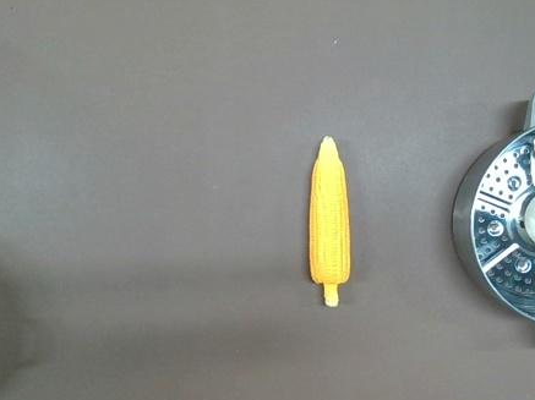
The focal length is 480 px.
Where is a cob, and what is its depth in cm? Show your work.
Pixel: (332, 219)
Endpoints: (329, 137), (329, 306)
Size in pixels = 306 − 137 = 169 px
Actual size ≈ 21.0 cm
Distance from the camera = focal length × actual size ÷ size in pixels = 480 × 21.0 ÷ 169 = 59.6 cm
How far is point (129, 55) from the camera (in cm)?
58.9
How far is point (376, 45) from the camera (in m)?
0.582
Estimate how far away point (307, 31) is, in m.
0.582
